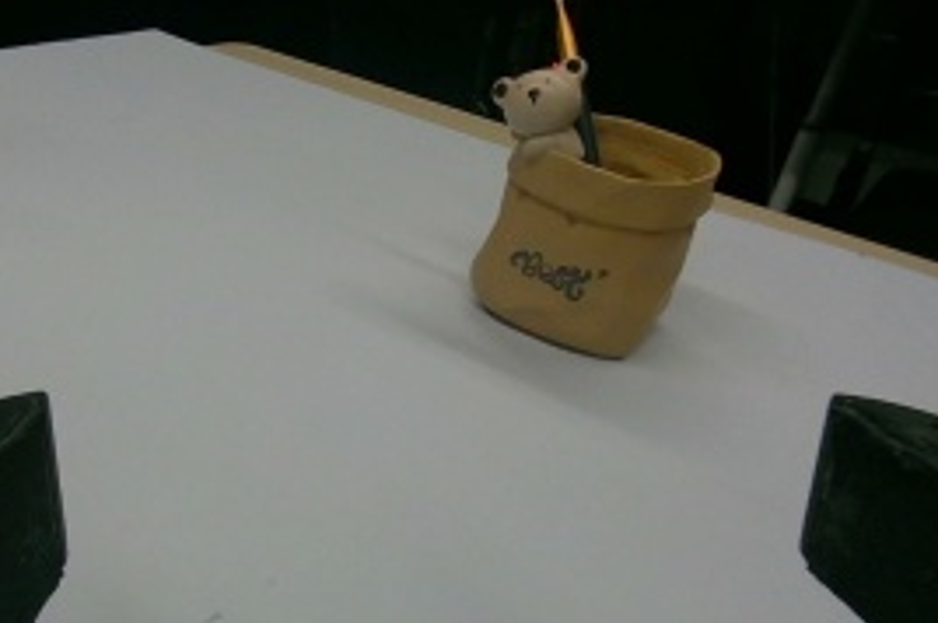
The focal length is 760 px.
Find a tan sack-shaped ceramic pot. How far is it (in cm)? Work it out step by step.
Position in the image: (579, 264)
Edge pixels: (544, 339), (637, 123)
Apparent span = sqrt((637 - 544)**2 + (339 - 123)**2) = 235 px
Actual span ~ 9.8 cm
Distance = focal length * actual span / apparent span = 760 * 9.8 / 235 = 31.7 cm
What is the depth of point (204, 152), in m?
0.463
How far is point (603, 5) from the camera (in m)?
1.914
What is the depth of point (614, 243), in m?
0.279
